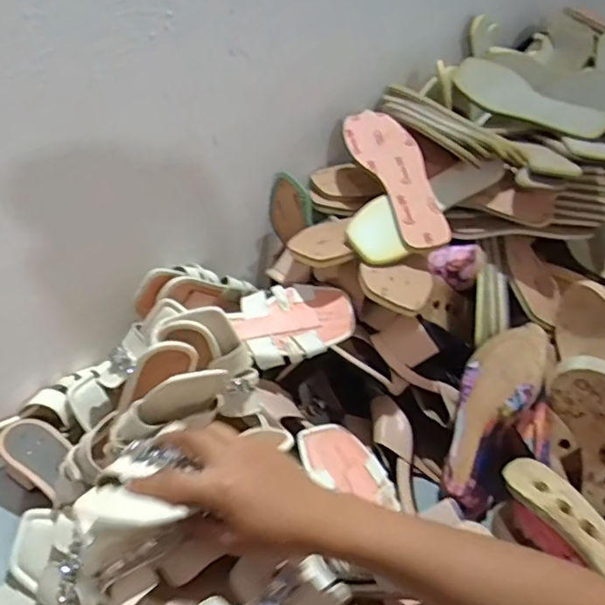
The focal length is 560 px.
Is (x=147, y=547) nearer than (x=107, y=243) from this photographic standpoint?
Yes

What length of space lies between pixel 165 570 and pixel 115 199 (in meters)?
0.369

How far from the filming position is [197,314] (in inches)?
21.89

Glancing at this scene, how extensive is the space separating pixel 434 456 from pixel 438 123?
1.414ft

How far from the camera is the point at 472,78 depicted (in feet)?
2.904

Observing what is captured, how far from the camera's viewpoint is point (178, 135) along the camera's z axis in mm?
609

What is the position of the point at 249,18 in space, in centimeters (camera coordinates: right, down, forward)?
(-5.8, -31.2, 62.4)

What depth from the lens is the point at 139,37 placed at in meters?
0.526

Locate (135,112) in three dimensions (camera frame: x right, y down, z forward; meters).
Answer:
(-0.164, -0.186, 0.557)

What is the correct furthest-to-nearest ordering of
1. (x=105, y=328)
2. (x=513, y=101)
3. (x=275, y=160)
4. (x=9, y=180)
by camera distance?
(x=513, y=101) → (x=275, y=160) → (x=105, y=328) → (x=9, y=180)

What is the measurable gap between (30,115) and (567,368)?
0.583 meters

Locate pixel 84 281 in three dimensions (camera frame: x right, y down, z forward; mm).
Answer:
(-234, -23, 610)

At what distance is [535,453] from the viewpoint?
25.21 inches

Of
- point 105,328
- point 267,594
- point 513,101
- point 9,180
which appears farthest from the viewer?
point 513,101

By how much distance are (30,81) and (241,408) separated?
0.356 metres

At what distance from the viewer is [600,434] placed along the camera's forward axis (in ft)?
2.112

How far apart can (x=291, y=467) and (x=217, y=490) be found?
0.206ft

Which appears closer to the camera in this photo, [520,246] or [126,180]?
[126,180]

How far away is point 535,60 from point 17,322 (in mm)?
803

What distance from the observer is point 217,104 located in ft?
2.076

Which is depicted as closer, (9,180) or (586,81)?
(9,180)

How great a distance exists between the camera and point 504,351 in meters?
0.633

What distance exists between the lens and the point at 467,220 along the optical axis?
764 mm
